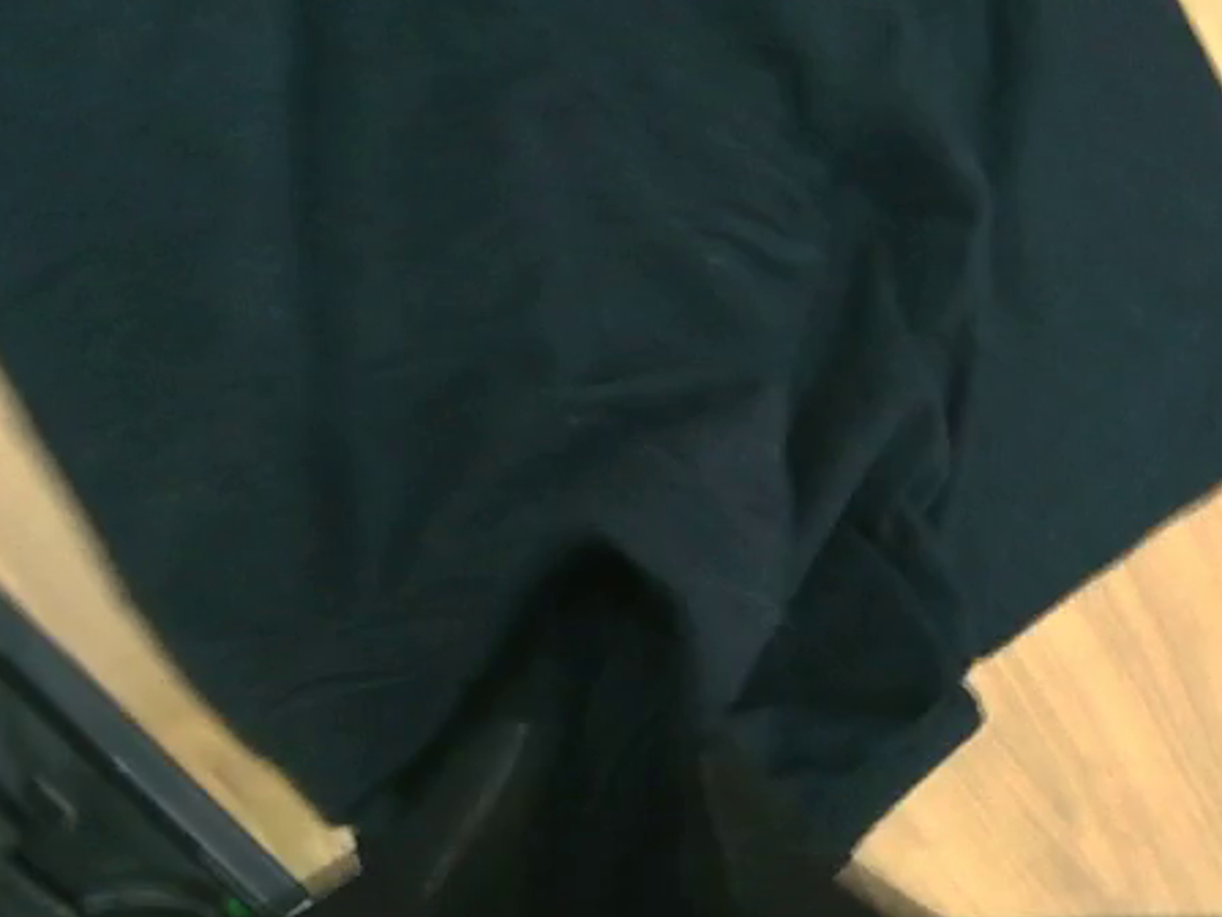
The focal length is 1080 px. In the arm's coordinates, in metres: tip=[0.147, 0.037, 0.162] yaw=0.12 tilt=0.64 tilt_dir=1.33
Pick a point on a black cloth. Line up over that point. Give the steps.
Black cloth: pixel (732, 317)
Spot straight below the gripper: (504, 548)
Error right in the image: about 0.063 m
Error up in the image: about 0.052 m
Image right, in the arm's axes = (cos(yaw), sin(yaw)) = (cos(0.12), sin(0.12)) = (0.993, 0.120)
Image up, in the arm's axes = (-sin(yaw), cos(yaw)) = (-0.120, 0.993)
Move = error right * image right + error up * image up = 0.063 * (0.993, 0.120) + 0.052 * (-0.120, 0.993) = (0.056, 0.059) m
Target = tip + move = (0.147, 0.037) + (0.056, 0.059) = (0.203, 0.096) m
Length of the move = sqrt(0.056^2 + 0.059^2) = 0.081 m
Lined up before the move (within 0.02 m)? 0.081 >= 0.02, so no
